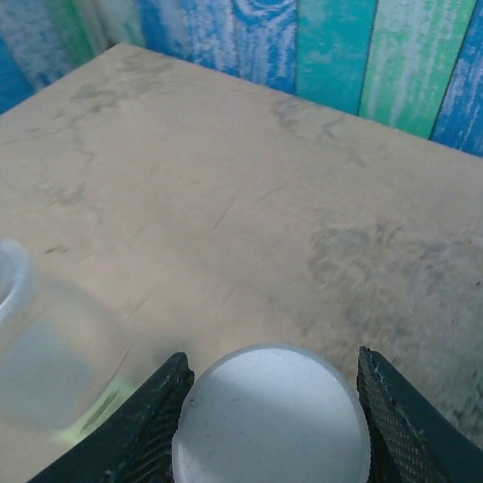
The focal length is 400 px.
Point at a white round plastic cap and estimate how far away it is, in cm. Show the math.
Pixel: (272, 415)
Opposite edges: (181, 414), (362, 414)
Apparent size = 362 - 181 = 181 px
Actual size: about 3.7 cm
Distance from the camera = focal length * actual size / apparent size = 400 * 3.7 / 181 = 8.2 cm
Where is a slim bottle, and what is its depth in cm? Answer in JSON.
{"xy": [39, 351], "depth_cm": 32.1}
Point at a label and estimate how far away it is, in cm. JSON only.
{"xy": [120, 389], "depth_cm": 29.9}
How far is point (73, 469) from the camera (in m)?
0.052
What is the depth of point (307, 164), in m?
0.439
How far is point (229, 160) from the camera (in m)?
0.450
